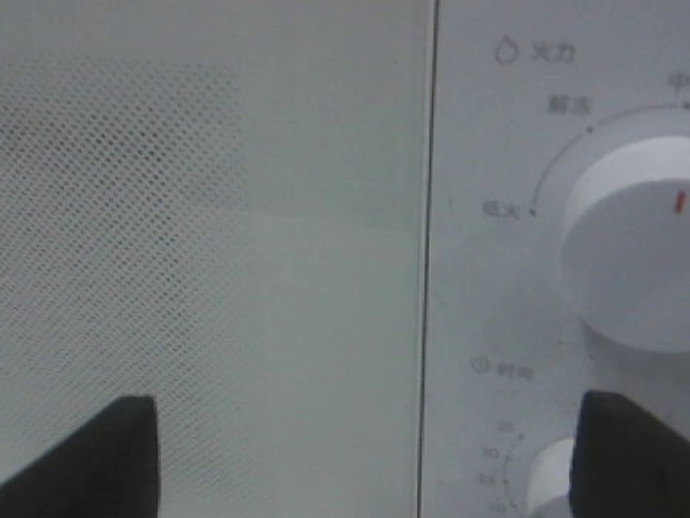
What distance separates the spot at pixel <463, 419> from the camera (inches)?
7.1 inches.

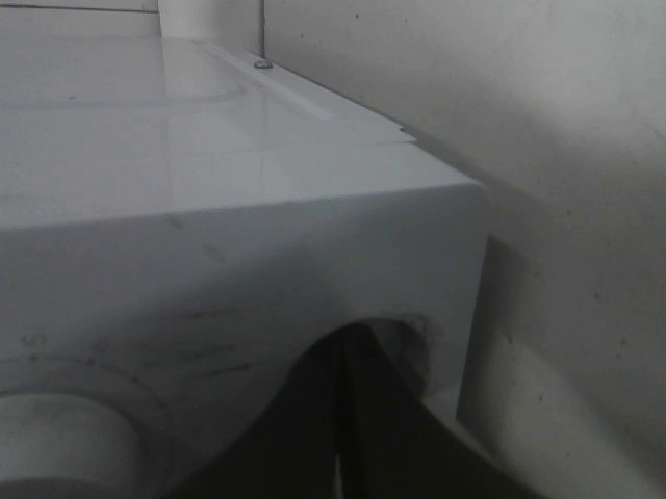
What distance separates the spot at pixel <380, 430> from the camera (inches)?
3.0 inches.

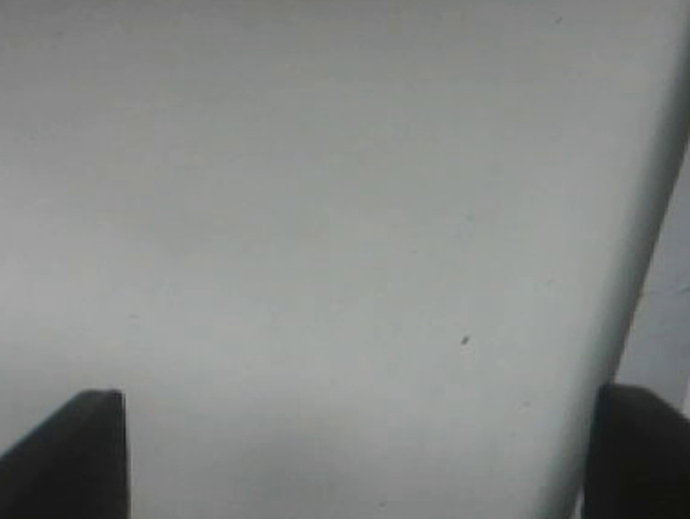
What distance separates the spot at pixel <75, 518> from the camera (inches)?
4.0 inches.

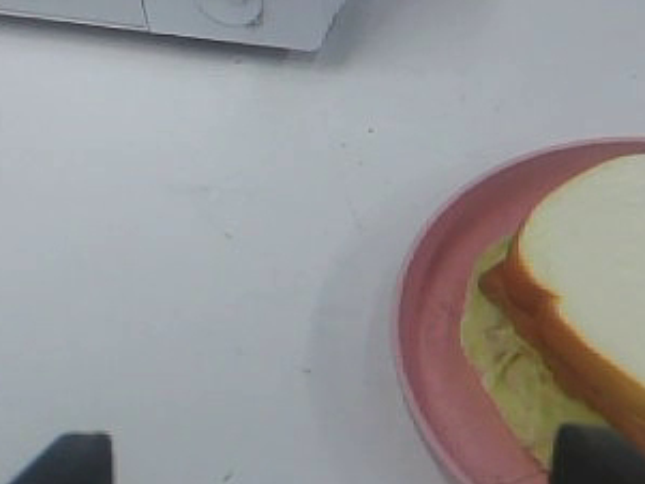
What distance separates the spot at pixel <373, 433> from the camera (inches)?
16.2 inches.

